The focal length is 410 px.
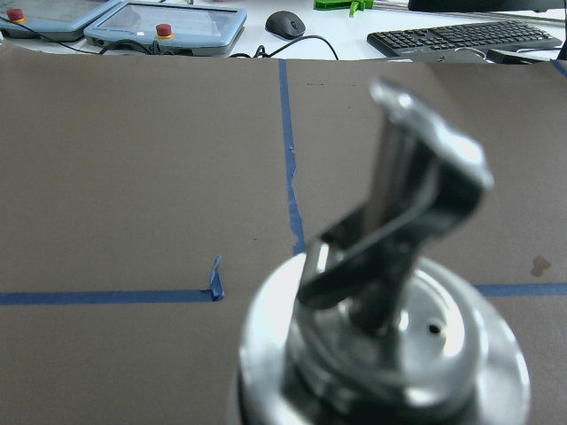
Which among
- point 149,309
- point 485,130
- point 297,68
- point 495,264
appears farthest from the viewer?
point 297,68

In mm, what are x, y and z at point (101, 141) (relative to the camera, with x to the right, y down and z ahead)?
(-182, -70, 407)

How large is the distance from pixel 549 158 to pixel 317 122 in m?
0.245

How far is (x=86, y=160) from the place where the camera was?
1.256ft

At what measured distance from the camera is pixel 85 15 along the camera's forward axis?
2.883 ft

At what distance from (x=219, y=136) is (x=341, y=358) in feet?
1.038

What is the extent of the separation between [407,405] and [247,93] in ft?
1.382

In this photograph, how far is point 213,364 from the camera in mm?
243

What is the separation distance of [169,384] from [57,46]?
82.5 cm

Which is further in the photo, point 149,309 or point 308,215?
point 308,215

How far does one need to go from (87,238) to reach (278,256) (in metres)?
0.146

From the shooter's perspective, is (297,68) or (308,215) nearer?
(308,215)

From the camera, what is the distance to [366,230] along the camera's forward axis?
5.99 inches

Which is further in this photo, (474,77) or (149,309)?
(474,77)

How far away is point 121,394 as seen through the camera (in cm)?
22.7

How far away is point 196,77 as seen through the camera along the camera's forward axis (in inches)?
20.59

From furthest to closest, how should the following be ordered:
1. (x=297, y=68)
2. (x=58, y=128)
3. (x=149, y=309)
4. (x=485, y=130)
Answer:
1. (x=297, y=68)
2. (x=485, y=130)
3. (x=58, y=128)
4. (x=149, y=309)

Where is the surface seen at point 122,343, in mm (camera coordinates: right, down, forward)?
(-99, 81, 250)

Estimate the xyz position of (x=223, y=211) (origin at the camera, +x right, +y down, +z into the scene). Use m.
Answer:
(-0.051, 0.000, 0.341)

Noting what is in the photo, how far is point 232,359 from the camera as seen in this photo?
245 mm

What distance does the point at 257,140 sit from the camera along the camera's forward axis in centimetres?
42.3

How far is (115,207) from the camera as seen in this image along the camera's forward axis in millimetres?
338

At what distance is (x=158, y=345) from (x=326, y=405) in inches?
5.40
